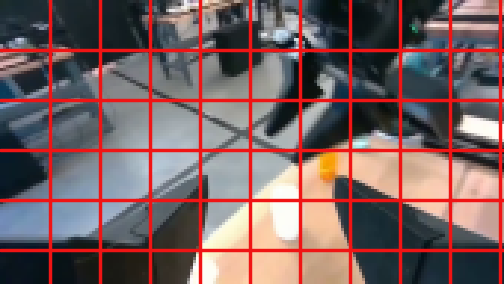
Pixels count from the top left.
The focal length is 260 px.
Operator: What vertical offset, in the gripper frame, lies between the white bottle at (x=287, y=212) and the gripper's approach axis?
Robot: Down by 10.5 cm
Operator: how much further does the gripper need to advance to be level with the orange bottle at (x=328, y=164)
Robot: 22.5 cm
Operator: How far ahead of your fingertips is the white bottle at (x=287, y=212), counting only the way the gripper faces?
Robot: 13.4 cm
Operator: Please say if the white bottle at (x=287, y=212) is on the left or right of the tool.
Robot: Right
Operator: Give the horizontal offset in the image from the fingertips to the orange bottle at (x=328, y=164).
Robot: Right by 9.3 cm
